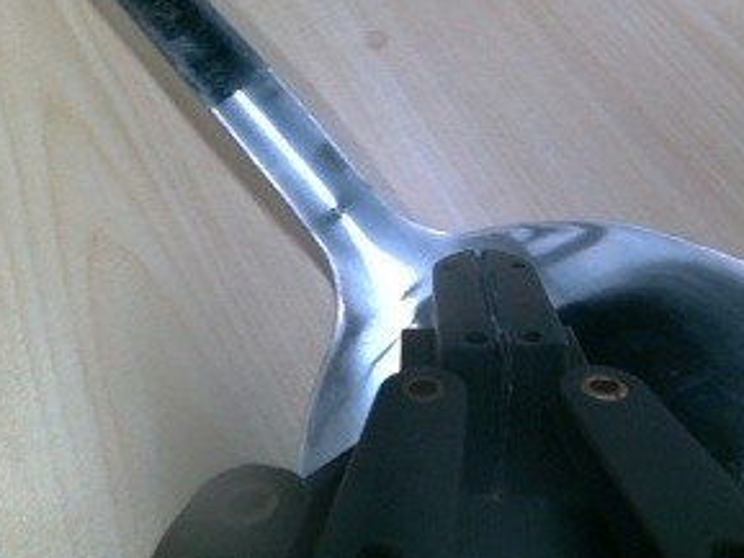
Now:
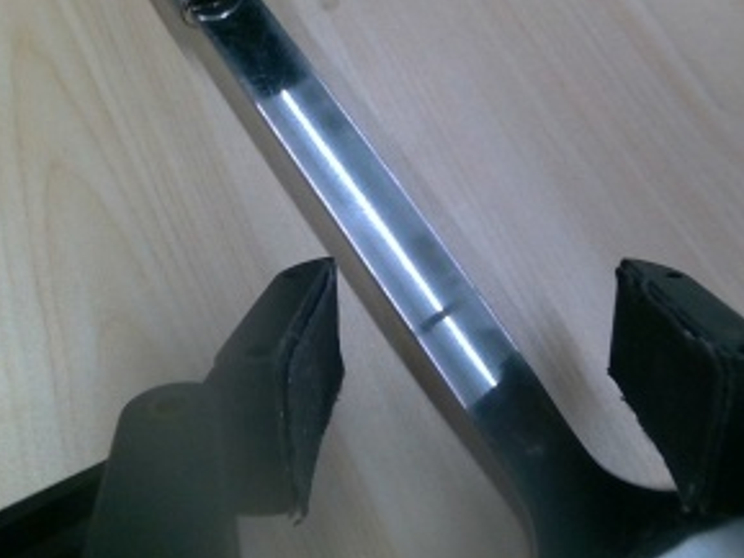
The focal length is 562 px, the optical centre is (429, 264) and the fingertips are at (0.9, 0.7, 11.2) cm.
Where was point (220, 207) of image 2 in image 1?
[280, 271]
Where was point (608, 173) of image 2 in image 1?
[704, 200]
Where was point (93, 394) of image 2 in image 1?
[157, 498]
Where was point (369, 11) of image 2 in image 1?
[420, 47]
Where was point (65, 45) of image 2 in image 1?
[99, 106]
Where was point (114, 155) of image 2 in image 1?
[160, 221]
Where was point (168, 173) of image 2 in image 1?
[221, 237]
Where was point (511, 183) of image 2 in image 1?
[599, 219]
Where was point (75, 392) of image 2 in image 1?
[136, 497]
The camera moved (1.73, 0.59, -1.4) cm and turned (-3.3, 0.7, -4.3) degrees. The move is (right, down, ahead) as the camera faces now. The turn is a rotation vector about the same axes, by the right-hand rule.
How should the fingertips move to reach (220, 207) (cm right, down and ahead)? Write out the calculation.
Match in image 1: (280, 271)
Lens distortion: small
With the camera's turn undone = (280, 271) rotated by (3.3, -0.7, 4.3) degrees = (274, 227)
Shift in x = 274 - 220 = 54 px
Pixels from centre = 274 - 429 = -155 px
Depth = (focal length · move right - pixels from centre · move ahead) / shift = (562 · 1.73 - (-155) · (-1.4)) / 54 = (972.26 - 217) / 54 = 755.26 / 54 = 14.0 cm
Right of the camera = (x - centre x) · depth / focal length = (220 - 429) · 14.0 / 562 = -5.2 cm
Down from the camera = (y - centre y) · depth / focal length = (207 - 264) · 14.0 / 562 = -1.4 cm
From the fingertips = (right, down, depth) - fingertips = (-5.2, -1.4, 14.0) - (0.9, 0.7, 11.2) = (-6.1, -2.1, 2.8) cm
Between the fingers? no
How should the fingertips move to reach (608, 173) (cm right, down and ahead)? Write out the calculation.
Match in image 1: (704, 200)
Lens distortion: small
With the camera's turn undone = (704, 200) rotated by (3.3, -0.7, 4.3) degrees = (703, 188)
Shift in x = 703 - 608 = 95 px
Pixels from centre = 703 - 429 = 274 px
Depth = (focal length · move right - pixels from centre · move ahead) / shift = (562 · 1.73 - 274 · (-1.4)) / 95 = (972.26 - (-383.6)) / 95 = 1355.86 / 95 = 14.3 cm
Right of the camera = (x - centre x) · depth / focal length = (608 - 429) · 14.3 / 562 = 4.6 cm
Down from the camera = (y - centre y) · depth / focal length = (173 - 264) · 14.3 / 562 = -2.3 cm
From the fingertips = (right, down, depth) - fingertips = (4.6, -2.3, 14.3) - (0.9, 0.7, 11.2) = (3.7, -3.0, 3.1) cm
Between the fingers? no
